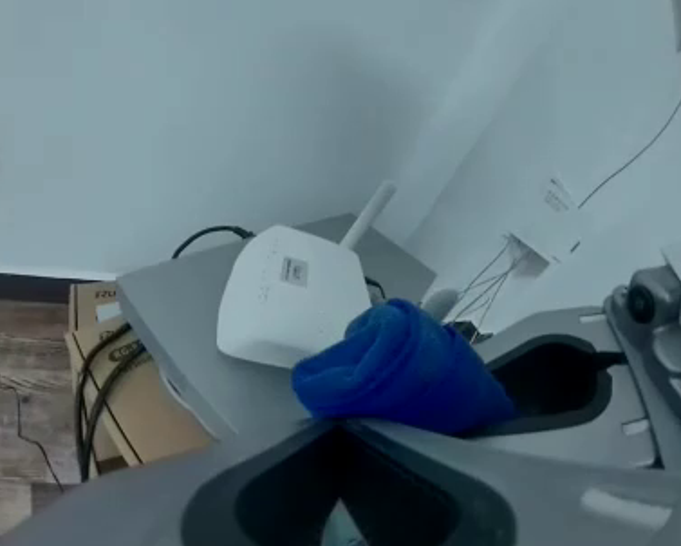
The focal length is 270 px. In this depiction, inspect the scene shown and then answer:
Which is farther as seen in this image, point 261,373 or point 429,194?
point 429,194

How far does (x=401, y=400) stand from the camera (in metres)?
0.09

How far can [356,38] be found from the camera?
1.204 feet

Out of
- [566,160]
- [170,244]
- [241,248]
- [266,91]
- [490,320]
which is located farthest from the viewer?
[490,320]

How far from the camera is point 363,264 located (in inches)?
16.11

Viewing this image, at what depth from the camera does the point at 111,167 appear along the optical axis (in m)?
0.36

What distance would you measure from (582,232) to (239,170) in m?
1.01

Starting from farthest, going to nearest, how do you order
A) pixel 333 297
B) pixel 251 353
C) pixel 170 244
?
pixel 170 244
pixel 333 297
pixel 251 353

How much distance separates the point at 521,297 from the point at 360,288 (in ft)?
3.03

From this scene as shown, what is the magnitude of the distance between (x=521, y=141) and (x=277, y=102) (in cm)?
49.8

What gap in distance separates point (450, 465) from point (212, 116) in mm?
498

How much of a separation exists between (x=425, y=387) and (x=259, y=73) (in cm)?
47.0

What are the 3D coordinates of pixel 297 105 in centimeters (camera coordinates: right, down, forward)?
(-7.2, -28.3, 41.8)

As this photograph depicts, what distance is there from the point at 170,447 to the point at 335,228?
381 millimetres

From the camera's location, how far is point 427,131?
0.53 meters

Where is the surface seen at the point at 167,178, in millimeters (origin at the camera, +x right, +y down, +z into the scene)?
(-301, -167, 415)

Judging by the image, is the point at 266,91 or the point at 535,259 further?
the point at 535,259

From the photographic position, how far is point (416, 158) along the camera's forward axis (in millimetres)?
562

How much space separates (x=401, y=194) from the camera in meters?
0.60

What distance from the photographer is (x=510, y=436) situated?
0.10 m

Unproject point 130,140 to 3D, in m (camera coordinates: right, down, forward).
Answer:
(-0.333, -0.215, 0.348)

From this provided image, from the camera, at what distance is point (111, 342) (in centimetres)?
19.9

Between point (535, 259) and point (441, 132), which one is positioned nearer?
point (441, 132)
